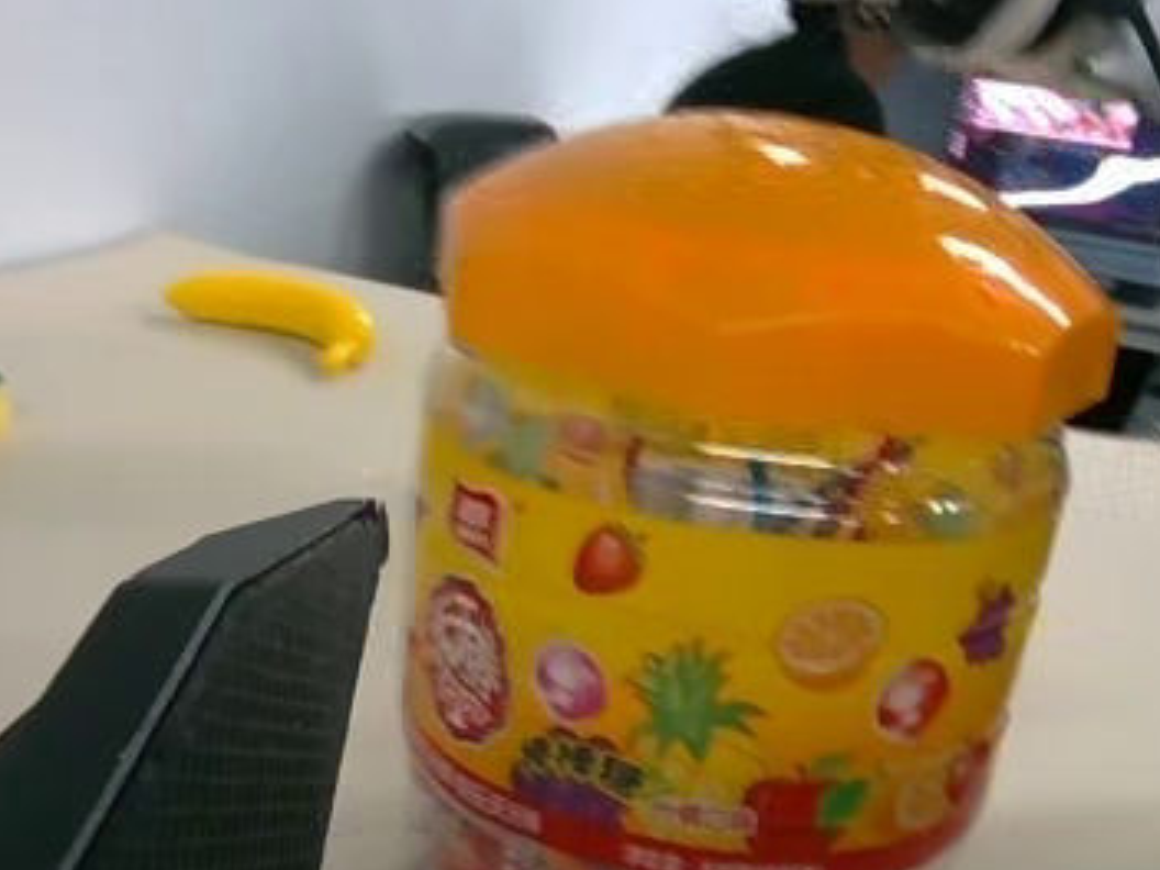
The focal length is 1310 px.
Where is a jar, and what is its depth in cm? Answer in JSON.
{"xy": [756, 383], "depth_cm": 20.7}
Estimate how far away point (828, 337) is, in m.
0.204
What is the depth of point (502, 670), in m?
0.238
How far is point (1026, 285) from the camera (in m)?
0.216
